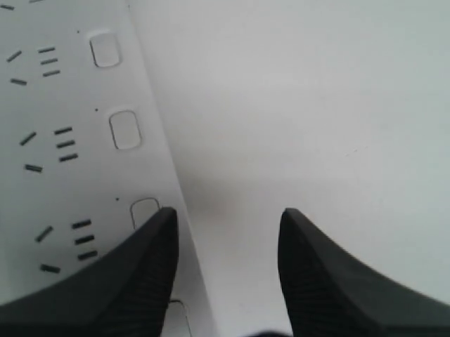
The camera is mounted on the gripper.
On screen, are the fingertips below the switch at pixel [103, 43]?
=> Yes.
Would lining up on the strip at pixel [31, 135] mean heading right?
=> No.
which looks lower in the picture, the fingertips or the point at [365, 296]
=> The point at [365, 296].
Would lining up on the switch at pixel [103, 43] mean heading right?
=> No.
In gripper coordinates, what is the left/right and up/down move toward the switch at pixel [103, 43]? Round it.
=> 6 centimetres left, 6 centimetres up.
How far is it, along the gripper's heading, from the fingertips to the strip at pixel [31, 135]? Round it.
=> 3 centimetres.
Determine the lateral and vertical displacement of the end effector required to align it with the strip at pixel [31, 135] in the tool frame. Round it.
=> 8 centimetres left, 3 centimetres up.
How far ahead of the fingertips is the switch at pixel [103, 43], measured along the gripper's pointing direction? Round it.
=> 7 centimetres.
